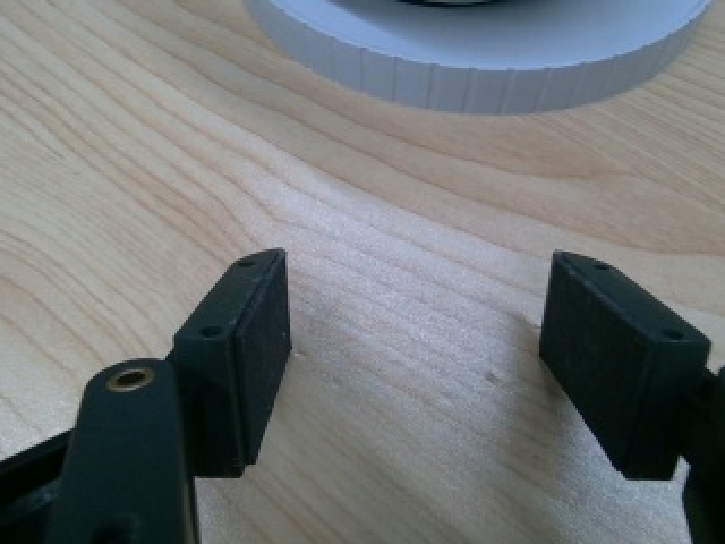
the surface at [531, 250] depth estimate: 5in
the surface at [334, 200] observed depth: 5in
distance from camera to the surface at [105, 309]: 4in
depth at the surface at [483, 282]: 5in
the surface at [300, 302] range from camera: 4in
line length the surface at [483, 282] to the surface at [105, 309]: 3in
